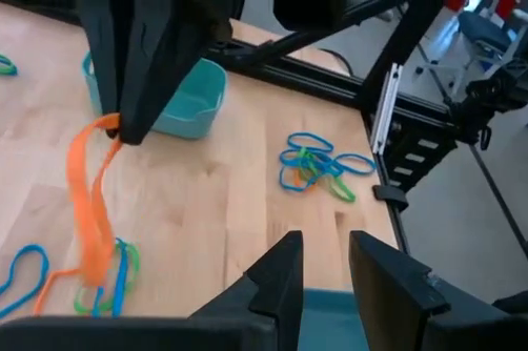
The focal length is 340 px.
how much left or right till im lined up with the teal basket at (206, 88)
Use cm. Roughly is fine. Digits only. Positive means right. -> -13
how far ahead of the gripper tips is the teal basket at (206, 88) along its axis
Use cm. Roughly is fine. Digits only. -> 39
